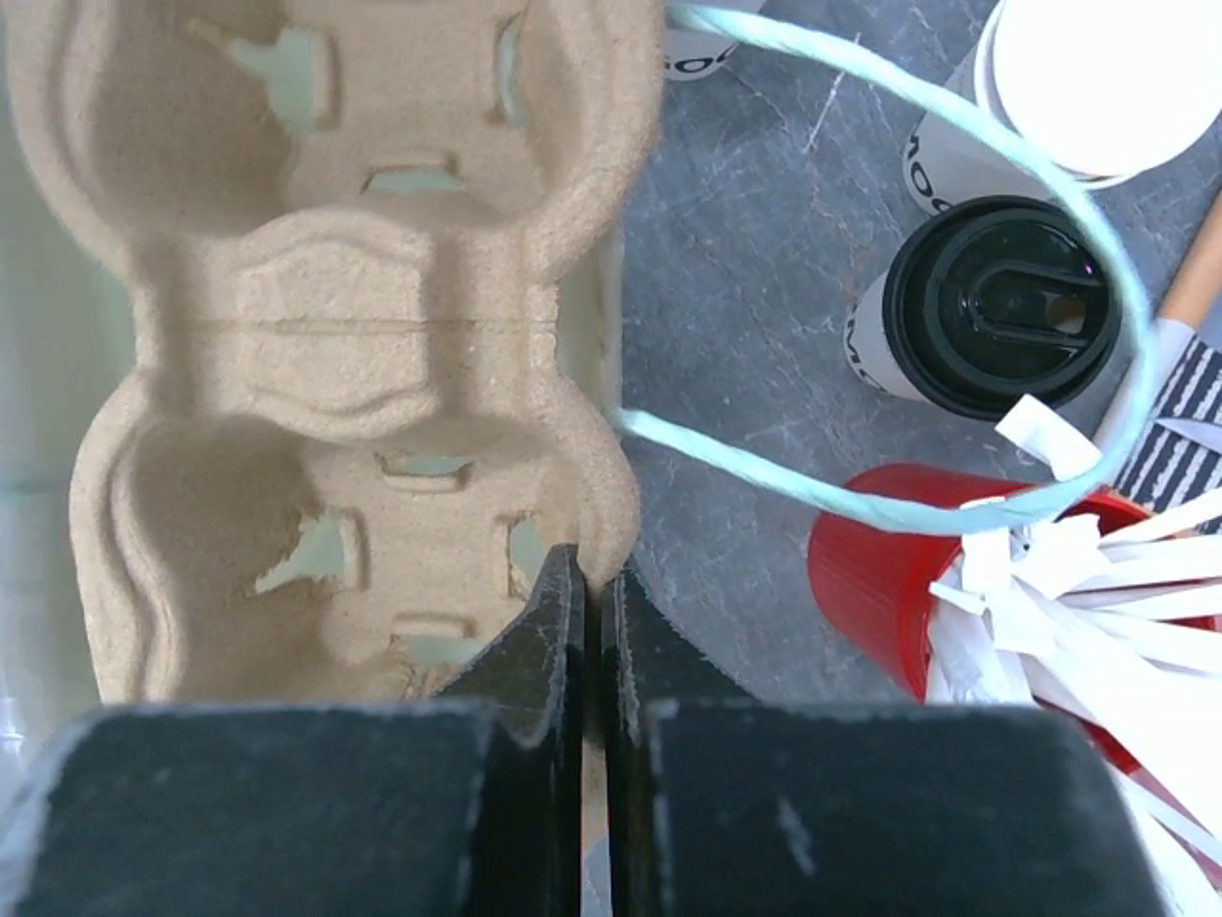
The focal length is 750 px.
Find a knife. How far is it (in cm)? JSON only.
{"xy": [1203, 430], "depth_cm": 40.0}
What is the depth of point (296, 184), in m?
0.16
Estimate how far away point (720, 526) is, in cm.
41.2
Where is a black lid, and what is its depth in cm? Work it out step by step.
Location: (999, 310)
Edge pixels: (939, 215), (1052, 403)
Size in pixels = sqrt((1052 - 939)^2 + (403 - 215)^2) = 219 px
Actual size ≈ 8.5 cm
Depth = focal length * actual size / size in pixels = 750 * 8.5 / 219 = 29.1 cm
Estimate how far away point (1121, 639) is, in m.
0.27
